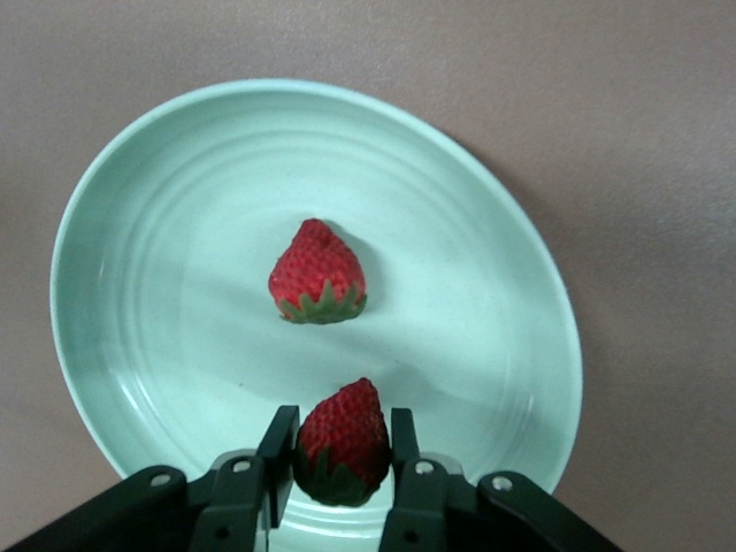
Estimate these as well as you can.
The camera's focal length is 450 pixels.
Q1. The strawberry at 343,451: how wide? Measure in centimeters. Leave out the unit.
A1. 2.8

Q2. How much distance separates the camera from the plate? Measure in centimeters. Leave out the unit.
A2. 19.1

